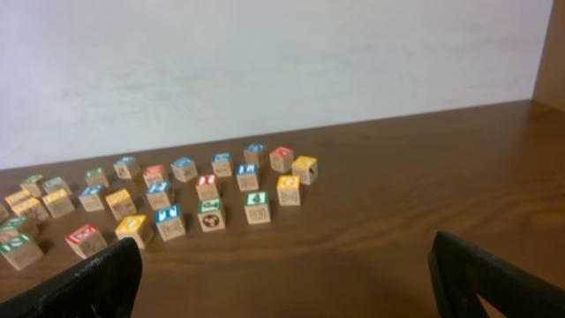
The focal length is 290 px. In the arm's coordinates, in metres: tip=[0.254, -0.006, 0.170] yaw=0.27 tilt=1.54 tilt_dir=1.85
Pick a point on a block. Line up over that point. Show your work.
Block: pixel (169, 220)
Where the gripper would land: below the image
Gap right in the image ≈ -0.162 m
Gap up in the image ≈ 0.218 m
Image right, in the arm's axes = (cos(yaw), sin(yaw)) = (cos(0.27), sin(0.27)) = (0.964, 0.267)
Image up, in the arm's axes = (-sin(yaw), cos(yaw)) = (-0.267, 0.964)
Move = gap right · image right + gap up · image up = -0.162 · (0.964, 0.267) + 0.218 · (-0.267, 0.964) = (-0.214, 0.167) m
Target = tip + move = (0.254, -0.006) + (-0.214, 0.167) = (0.040, 0.161) m
Distance to move = √((-0.214)² + 0.167²) = 0.271 m
Lined up before moving (within 0.02 m)? 0.271 ≥ 0.02, so no
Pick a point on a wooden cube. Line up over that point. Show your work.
Wooden cube: pixel (85, 239)
Where the gripper would land: below the image
Gap right in the image ≈ -0.262 m
Gap up in the image ≈ 0.196 m
Image right, in the arm's axes = (cos(yaw), sin(yaw)) = (cos(0.27), sin(0.27)) = (0.964, 0.267)
Image up, in the arm's axes = (-sin(yaw), cos(yaw)) = (-0.267, 0.964)
Move = gap right · image right + gap up · image up = -0.262 · (0.964, 0.267) + 0.196 · (-0.267, 0.964) = (-0.305, 0.119) m
Target = tip + move = (0.254, -0.006) + (-0.305, 0.119) = (-0.051, 0.113) m
Distance to move = √((-0.305)² + 0.119²) = 0.327 m
Lined up before moving (within 0.02 m)? 0.327 ≥ 0.02, so no
